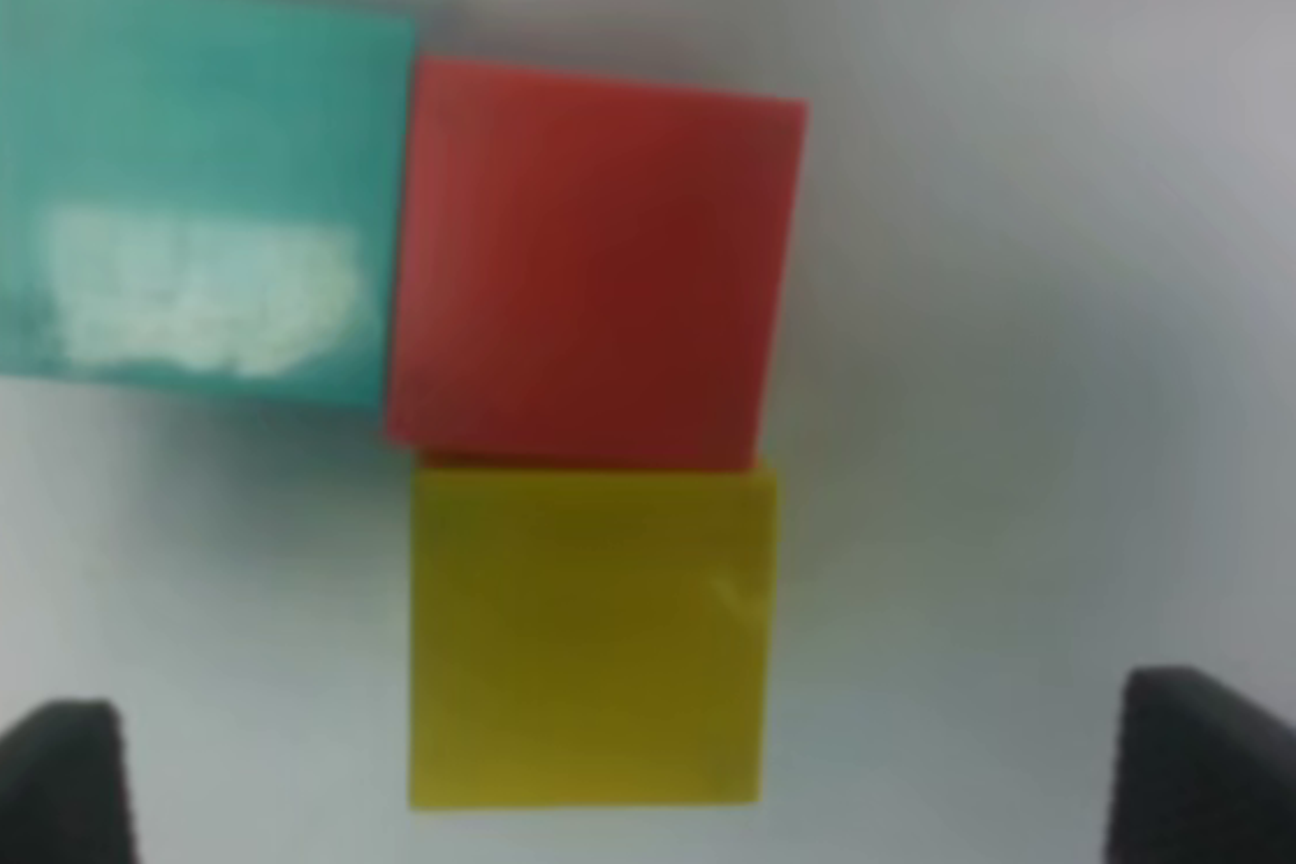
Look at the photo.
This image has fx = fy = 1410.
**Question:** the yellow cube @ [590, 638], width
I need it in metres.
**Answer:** Looks like 0.040 m.

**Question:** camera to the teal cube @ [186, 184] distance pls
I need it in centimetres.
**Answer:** Maybe 14.3 cm.

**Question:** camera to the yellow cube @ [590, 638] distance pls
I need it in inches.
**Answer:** Approximately 6.2 in.

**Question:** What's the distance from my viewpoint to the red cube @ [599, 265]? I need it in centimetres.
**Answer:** Approximately 14.7 cm.

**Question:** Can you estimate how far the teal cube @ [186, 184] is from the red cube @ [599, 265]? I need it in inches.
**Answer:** They're about 1.7 in apart.

